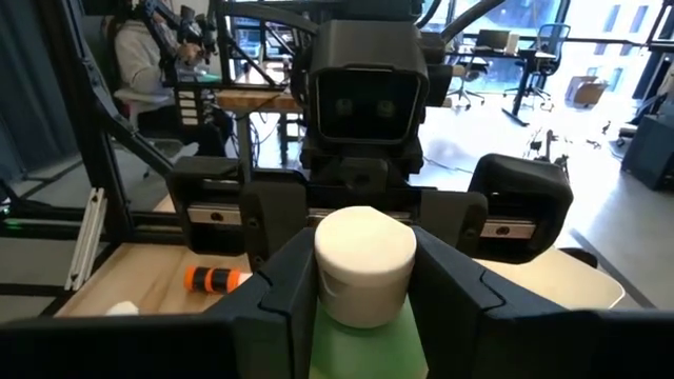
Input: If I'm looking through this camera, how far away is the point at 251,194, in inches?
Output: 5.7 in
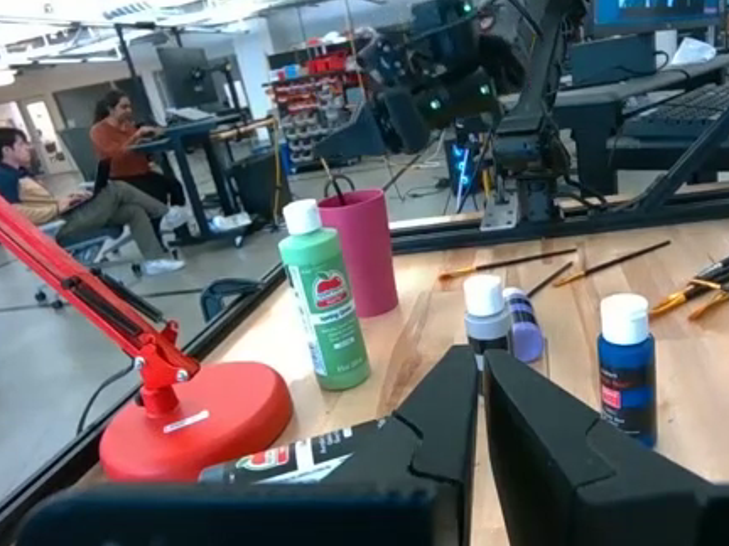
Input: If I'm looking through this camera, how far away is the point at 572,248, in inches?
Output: 25.9 in
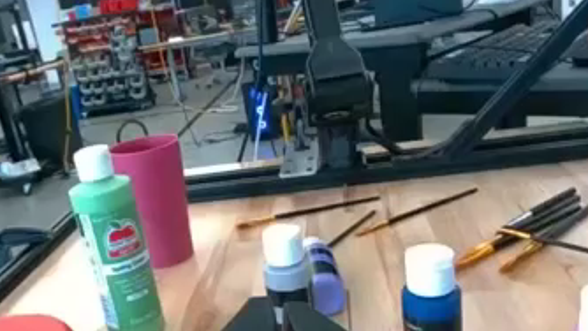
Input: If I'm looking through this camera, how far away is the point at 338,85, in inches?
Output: 28.3 in
